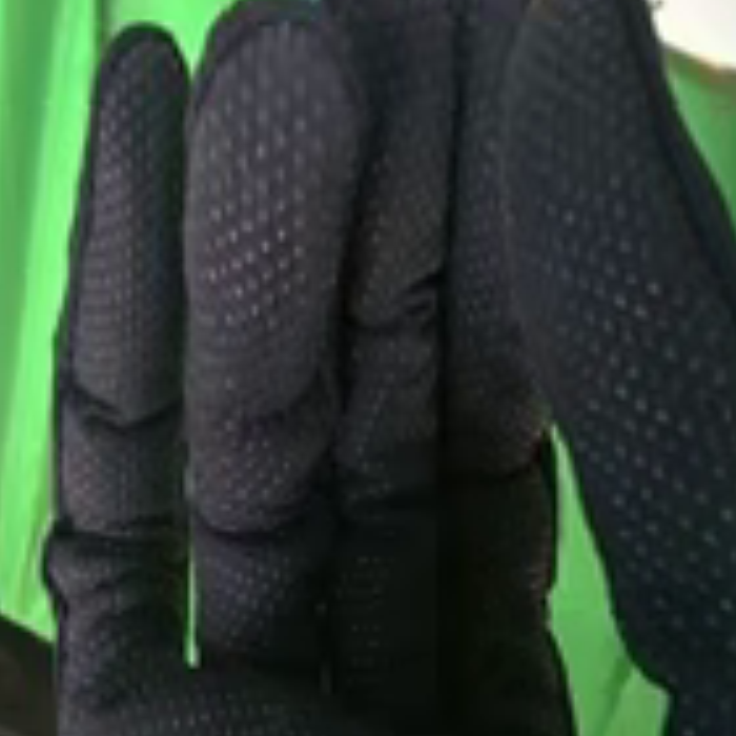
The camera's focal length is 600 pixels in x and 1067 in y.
point (2, 254) camera range - 1.14 m.
point (2, 665) vs point (28, 139) closest - Point (28, 139).
point (580, 565) depth value - 1.34 m.
point (18, 260) → point (13, 433) length - 0.22 m.
true distance point (2, 254) to point (70, 34) - 0.30 m.
distance from camera to point (70, 34) - 1.08 m.
